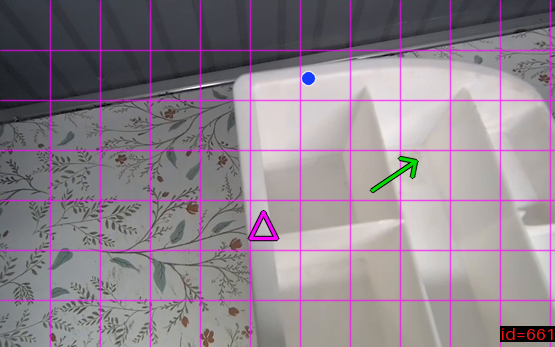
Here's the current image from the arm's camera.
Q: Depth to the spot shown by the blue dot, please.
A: I'd say 15.0 cm.
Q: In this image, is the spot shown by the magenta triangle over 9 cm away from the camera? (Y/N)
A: Y
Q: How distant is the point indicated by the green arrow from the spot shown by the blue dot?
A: approx 9.1 cm
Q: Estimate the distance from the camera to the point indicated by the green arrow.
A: About 19.8 cm from the camera.
